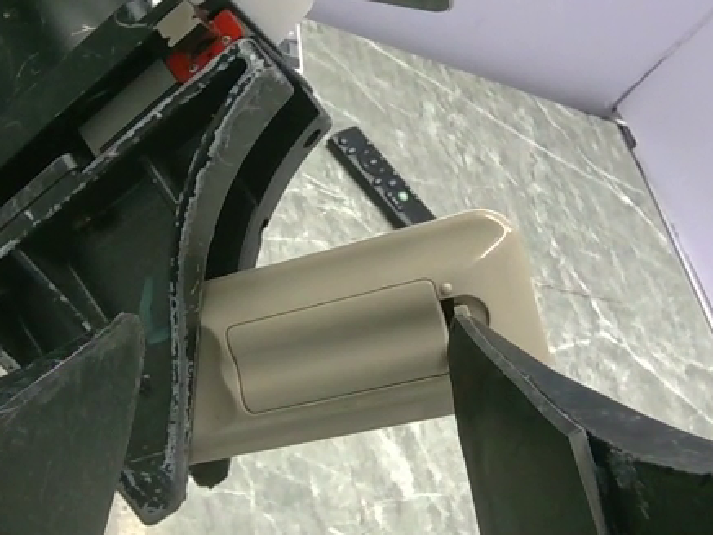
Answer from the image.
<question>How far from the camera would you say the spot at (227, 100) is (mm)?</question>
<answer>roughly 140mm</answer>
<question>dist the spot at (227, 100) to the spot at (521, 119) (mm)?</question>
<answer>roughly 651mm</answer>
<question>Pick the nearer of the spot at (521, 119) and the spot at (436, 372).</question>
<answer>the spot at (436, 372)</answer>
